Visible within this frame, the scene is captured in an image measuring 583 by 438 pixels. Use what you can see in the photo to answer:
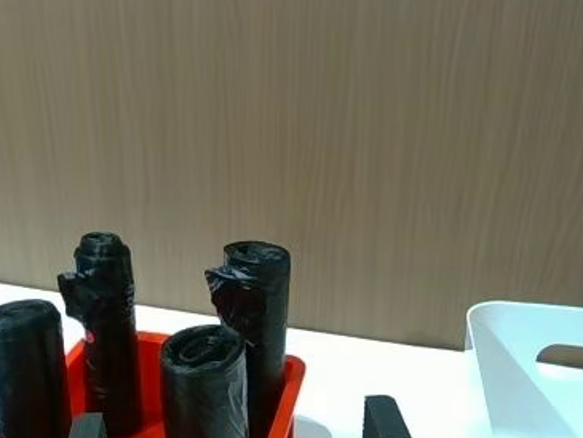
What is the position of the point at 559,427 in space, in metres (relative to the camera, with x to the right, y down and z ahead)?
(0.200, 0.157, 0.492)

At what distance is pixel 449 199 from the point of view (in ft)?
1.888

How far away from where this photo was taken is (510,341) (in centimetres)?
47.5

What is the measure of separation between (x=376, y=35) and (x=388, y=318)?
269 mm

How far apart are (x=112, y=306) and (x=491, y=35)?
14.30 inches

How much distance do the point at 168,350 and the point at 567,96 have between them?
39.1 centimetres

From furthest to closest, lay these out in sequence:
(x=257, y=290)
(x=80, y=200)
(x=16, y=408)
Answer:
1. (x=80, y=200)
2. (x=257, y=290)
3. (x=16, y=408)

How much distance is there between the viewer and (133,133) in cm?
61.9

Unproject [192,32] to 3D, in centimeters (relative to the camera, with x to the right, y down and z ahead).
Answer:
(-9.1, -17.1, 57.2)

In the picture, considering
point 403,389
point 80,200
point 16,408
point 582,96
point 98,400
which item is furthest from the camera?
point 80,200

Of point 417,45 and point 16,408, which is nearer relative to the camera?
point 16,408

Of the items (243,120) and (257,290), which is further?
(243,120)

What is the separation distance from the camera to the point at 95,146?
63.2 cm

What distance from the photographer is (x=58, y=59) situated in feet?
1.997

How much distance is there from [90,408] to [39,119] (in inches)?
12.69

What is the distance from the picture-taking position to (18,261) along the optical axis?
704 mm

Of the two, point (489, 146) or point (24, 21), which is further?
point (24, 21)

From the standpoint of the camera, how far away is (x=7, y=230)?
692 mm

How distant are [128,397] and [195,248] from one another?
0.213m

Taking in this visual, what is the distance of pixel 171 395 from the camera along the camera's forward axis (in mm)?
303

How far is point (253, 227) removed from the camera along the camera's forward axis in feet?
2.056

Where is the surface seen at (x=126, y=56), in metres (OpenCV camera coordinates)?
(-0.158, -0.156, 0.593)

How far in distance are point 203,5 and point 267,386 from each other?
0.339m
